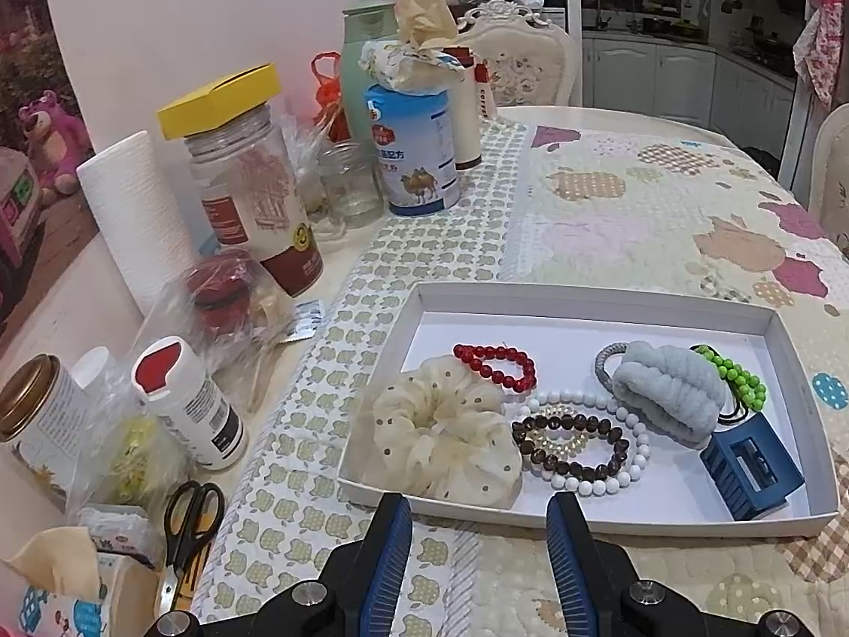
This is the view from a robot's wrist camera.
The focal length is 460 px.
<question>Estimate the true distance between the cream scrunchie at (444, 440) and the white tray at (561, 324). Measure in inches.</question>
<answer>Roughly 6.6 inches.</answer>
<question>Let me know whether the cream scrunchie at (444, 440) exceeds 2 inches in width. Write 1 for yes and 0 for no.</question>
<answer>1</answer>
<question>Estimate the distance from the camera to the blue milk-powder tin. Measure in inches.</question>
<answer>18.9 inches, roughly.</answer>
<question>Is the cream scrunchie at (444, 440) farther from the camera than the white tray, or is it the other way around?</question>
<answer>The white tray is more distant.</answer>
